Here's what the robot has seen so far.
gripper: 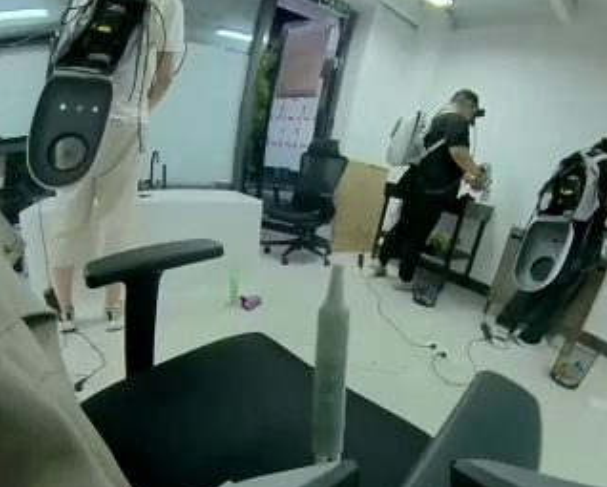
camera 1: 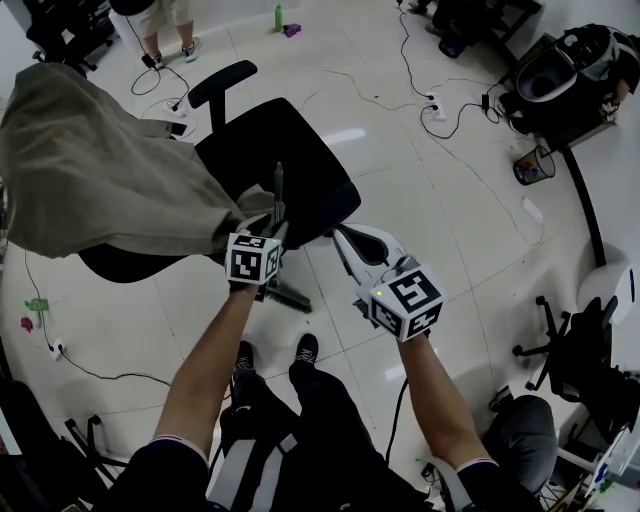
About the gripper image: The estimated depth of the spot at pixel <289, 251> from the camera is 266 cm.
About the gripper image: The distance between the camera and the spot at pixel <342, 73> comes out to 300 cm.
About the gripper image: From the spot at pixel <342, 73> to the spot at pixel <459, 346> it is 291 cm.
